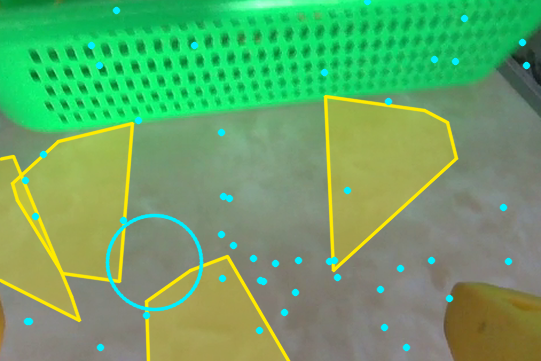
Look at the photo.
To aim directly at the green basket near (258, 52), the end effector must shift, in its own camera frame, up.
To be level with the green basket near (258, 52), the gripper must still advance 13.5 centimetres.
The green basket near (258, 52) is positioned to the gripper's right.
